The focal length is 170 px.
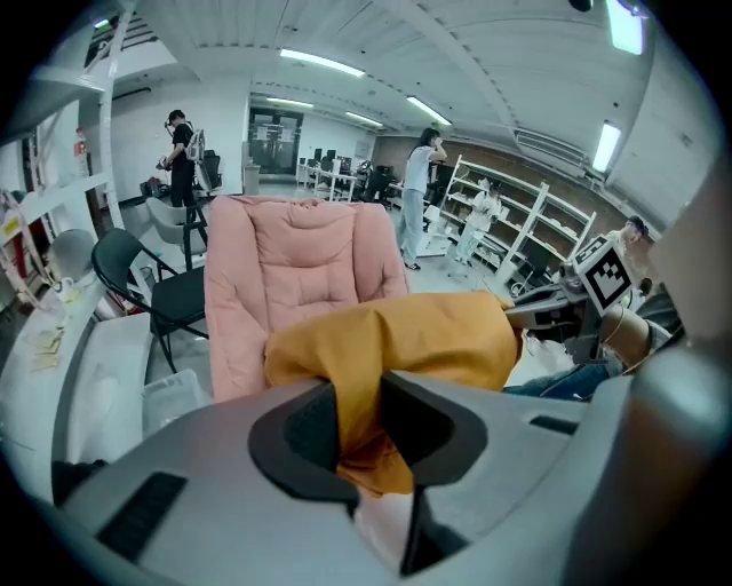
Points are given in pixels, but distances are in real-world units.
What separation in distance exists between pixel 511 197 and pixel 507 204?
20.5 centimetres

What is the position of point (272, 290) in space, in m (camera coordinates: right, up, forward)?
(-0.302, -0.003, 0.542)

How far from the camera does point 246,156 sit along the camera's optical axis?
9.470 ft

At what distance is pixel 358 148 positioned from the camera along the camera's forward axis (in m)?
5.10

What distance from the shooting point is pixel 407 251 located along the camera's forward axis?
214.0cm

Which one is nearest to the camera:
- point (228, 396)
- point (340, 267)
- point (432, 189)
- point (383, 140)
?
point (228, 396)

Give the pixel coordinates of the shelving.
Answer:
(519, 216)

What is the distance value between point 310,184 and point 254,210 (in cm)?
571.8

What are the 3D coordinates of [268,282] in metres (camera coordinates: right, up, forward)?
(-0.314, 0.024, 0.533)

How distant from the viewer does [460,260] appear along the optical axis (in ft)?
9.59

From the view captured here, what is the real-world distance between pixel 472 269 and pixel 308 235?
3.22 meters

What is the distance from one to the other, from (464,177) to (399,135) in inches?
105.22

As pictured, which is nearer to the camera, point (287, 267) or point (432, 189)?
point (287, 267)

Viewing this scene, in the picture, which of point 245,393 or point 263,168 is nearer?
point 245,393

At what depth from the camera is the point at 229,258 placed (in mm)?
400

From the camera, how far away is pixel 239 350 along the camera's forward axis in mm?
342

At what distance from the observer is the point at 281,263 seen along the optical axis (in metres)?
0.55

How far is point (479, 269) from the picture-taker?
3013mm
